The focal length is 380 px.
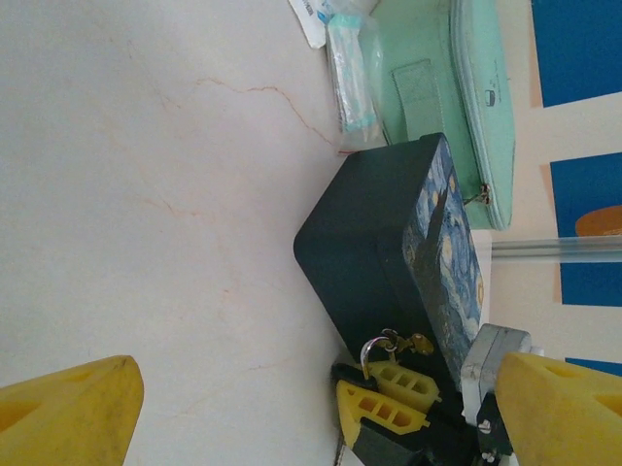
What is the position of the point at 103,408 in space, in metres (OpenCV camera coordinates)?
(-0.044, 0.037, 0.079)

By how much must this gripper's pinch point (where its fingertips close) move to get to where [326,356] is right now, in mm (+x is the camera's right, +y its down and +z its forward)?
(8, 51, 171)

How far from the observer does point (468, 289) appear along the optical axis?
0.985 feet

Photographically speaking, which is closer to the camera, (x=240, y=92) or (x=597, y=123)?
(x=240, y=92)

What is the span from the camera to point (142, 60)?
16.2cm

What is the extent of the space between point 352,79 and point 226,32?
0.129 meters

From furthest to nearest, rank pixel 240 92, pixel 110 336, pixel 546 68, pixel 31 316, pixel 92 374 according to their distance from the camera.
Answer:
pixel 546 68 > pixel 240 92 > pixel 110 336 > pixel 31 316 > pixel 92 374

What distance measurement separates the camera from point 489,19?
393 mm

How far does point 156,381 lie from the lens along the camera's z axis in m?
0.158

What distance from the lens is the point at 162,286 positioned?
6.44 inches

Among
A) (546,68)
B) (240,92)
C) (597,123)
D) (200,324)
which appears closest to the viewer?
(200,324)

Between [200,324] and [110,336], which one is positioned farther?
[200,324]

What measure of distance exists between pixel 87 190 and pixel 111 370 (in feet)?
0.273

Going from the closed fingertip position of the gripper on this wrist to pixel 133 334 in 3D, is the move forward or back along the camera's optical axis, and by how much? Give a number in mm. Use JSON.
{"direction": "forward", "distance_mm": 57}

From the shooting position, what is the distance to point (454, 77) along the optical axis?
0.310 metres

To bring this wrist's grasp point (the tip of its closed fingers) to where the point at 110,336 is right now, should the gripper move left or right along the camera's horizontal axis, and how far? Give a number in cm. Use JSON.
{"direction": "left", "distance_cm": 7.8}

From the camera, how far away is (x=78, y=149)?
138mm

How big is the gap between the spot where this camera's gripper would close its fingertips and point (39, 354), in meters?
0.096

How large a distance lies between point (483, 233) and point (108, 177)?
76.5cm

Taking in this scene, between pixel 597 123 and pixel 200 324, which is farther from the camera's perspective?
pixel 597 123

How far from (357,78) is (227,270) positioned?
20.3cm

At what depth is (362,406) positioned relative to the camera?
24.0cm

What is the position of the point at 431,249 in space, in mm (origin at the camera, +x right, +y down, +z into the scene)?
(74, 10, 235)

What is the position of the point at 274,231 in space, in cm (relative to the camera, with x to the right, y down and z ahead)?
(-2.2, -0.1, 22.8)

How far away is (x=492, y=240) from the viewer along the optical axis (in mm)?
888

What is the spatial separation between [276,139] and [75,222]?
129mm

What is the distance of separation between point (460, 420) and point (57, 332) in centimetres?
21.0
